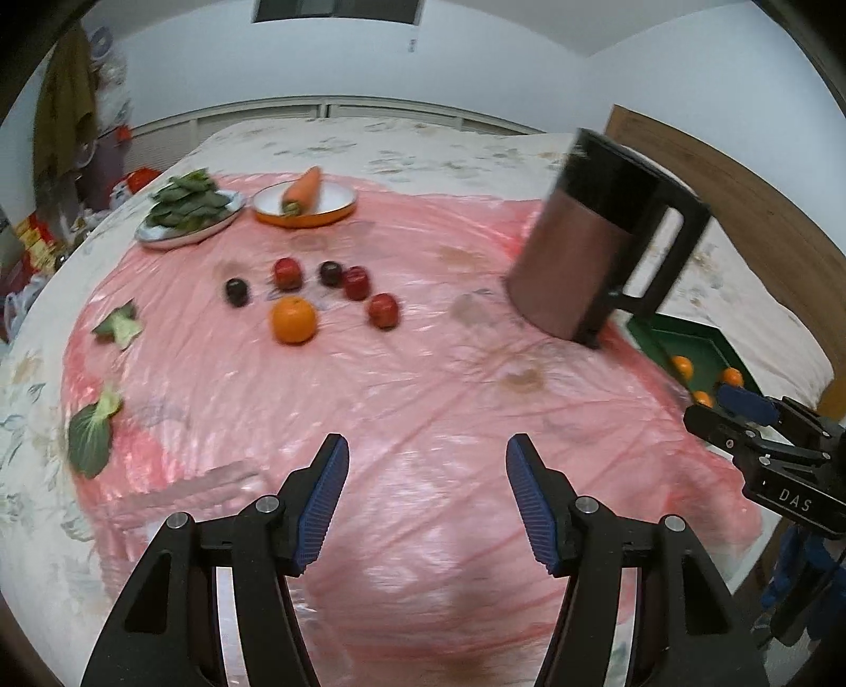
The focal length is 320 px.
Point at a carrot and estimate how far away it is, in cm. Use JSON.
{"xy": [301, 196], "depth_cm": 39.0}
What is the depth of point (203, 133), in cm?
123.1
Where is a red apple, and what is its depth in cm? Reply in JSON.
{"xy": [383, 308], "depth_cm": 29.2}
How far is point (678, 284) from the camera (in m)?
0.581
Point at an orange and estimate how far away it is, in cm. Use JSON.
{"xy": [292, 316], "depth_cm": 26.1}
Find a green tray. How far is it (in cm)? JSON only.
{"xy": [691, 335], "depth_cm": 45.0}
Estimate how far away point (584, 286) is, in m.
0.325
